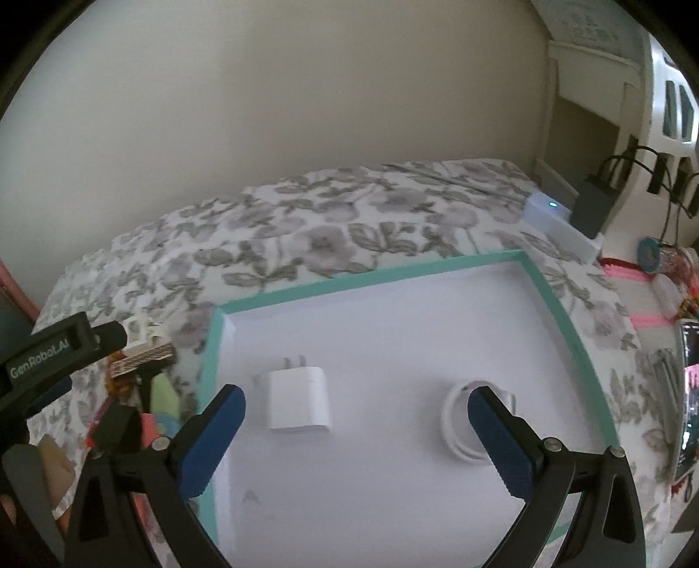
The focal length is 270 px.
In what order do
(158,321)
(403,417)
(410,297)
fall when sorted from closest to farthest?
(403,417) < (410,297) < (158,321)

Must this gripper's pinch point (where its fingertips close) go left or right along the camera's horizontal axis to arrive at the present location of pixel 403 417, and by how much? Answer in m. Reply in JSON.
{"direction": "right", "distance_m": 0.033}

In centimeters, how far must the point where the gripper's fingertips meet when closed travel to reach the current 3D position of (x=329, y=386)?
7.4

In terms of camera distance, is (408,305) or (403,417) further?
(408,305)

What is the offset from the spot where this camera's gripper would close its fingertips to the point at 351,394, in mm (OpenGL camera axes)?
(-3, -27, -61)

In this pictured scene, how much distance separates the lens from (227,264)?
30.0 cm

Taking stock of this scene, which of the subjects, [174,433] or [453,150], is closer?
[174,433]

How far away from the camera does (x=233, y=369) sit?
21.4 centimetres

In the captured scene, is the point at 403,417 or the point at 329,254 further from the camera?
the point at 329,254

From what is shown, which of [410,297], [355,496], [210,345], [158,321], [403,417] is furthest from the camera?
[158,321]

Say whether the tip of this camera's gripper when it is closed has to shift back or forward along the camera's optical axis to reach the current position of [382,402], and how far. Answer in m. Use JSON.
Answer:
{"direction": "forward", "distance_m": 0.056}

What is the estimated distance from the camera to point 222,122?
1.157 feet

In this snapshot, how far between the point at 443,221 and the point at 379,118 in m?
0.245

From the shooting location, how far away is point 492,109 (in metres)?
0.350

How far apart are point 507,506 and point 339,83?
56.0cm

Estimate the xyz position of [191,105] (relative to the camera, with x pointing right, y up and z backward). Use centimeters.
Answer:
(-29.4, 36.5, -31.3)

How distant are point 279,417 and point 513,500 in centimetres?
17.1

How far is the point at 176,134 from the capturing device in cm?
34.8

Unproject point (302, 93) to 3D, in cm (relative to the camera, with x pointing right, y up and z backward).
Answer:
(-8.7, 35.8, -33.6)

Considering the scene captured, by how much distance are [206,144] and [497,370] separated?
1.831 ft

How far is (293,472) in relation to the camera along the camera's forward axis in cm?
16.0

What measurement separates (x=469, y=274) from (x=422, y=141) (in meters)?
0.320

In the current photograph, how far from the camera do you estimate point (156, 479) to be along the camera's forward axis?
0.047 metres

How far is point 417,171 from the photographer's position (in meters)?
0.378

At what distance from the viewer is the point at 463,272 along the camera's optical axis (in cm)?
22.9

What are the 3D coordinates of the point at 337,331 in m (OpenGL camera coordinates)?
(-0.014, -0.019, -0.224)

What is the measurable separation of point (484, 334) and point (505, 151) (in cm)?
43.6
